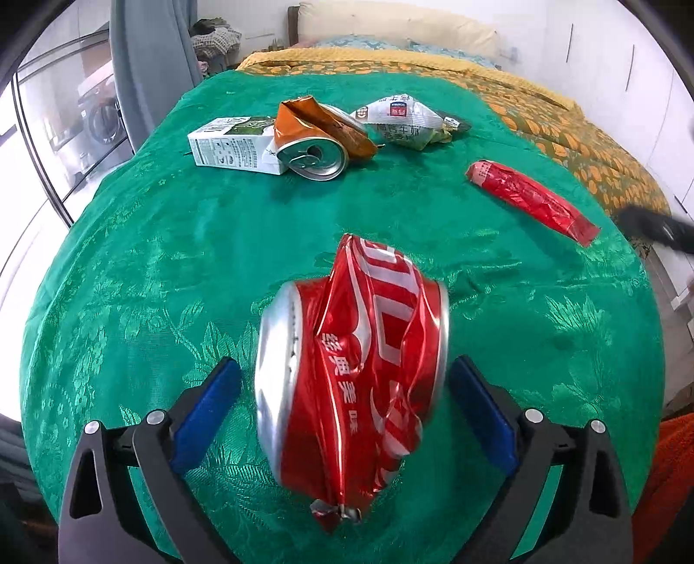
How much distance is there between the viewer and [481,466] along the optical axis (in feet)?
0.272

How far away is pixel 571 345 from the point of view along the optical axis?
114 millimetres

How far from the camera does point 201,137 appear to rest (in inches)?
7.74

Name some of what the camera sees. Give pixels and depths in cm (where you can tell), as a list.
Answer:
- crushed red soda can (351,382): 6.6 cm
- crumpled snack bag (404,119): 20.6 cm
- crushed orange can (312,139): 15.9 cm
- green tablecloth (152,269): 14.7 cm
- grey curtain (148,65)
- white milk carton (230,148): 19.7 cm

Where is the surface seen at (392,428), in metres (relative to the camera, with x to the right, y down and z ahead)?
(0.012, 0.037, 0.064)

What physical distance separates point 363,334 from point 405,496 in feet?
0.233

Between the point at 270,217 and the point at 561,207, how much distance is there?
0.710 feet

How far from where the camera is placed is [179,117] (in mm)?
348

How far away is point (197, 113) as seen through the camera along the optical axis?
0.360 meters

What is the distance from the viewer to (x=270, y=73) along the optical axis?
0.576m

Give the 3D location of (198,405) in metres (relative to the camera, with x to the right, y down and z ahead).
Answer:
(-0.049, 0.038, 0.073)

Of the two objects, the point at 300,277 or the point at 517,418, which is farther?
the point at 300,277

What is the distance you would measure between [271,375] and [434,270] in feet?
0.363

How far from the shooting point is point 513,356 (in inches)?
4.42

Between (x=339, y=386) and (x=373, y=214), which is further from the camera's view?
(x=373, y=214)

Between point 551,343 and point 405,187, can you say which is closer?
point 551,343

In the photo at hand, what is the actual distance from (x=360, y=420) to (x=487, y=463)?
2.83 inches

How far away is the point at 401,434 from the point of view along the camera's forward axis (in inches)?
2.51
